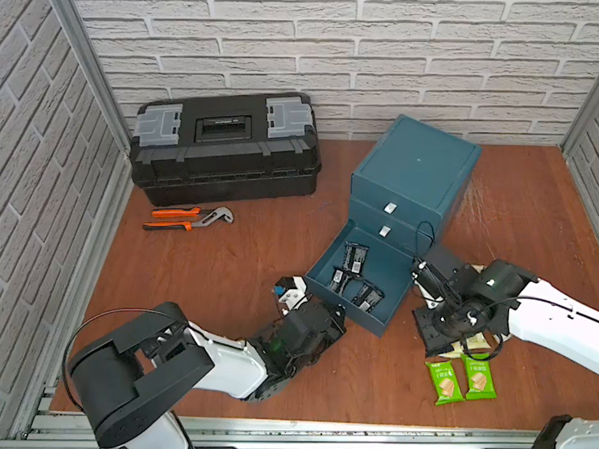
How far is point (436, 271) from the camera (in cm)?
63.5
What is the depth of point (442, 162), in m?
0.90
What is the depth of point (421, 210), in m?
0.83
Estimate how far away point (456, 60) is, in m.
1.08
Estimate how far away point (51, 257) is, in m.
0.94
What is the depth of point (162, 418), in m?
0.48
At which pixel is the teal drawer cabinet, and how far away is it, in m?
(406, 191), 0.844 m
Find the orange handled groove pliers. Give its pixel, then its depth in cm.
(196, 216), 107.0 cm
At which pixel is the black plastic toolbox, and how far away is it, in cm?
(214, 148), 98.7 cm
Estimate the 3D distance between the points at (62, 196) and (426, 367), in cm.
81.8
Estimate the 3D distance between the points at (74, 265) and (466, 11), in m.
1.03
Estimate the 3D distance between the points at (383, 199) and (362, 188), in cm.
4.4
